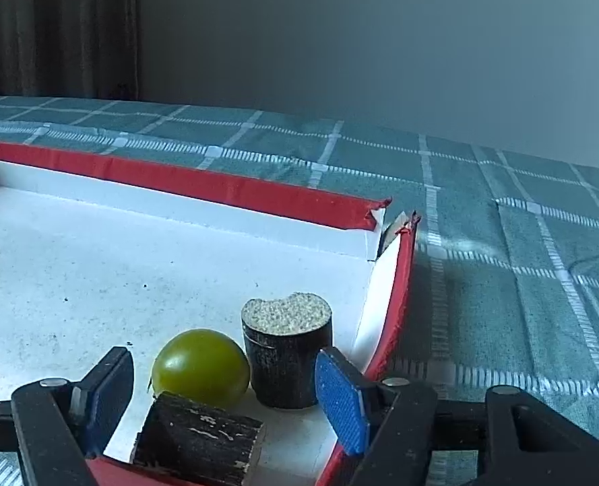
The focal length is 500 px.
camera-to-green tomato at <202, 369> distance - 16.1 cm
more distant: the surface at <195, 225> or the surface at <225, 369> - The surface at <195, 225>
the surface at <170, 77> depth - 122.7 cm
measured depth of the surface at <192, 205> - 29.7 cm
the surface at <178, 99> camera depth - 124.2 cm
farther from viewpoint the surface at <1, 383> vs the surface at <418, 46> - The surface at <418, 46>
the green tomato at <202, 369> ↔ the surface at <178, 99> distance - 119.0 cm
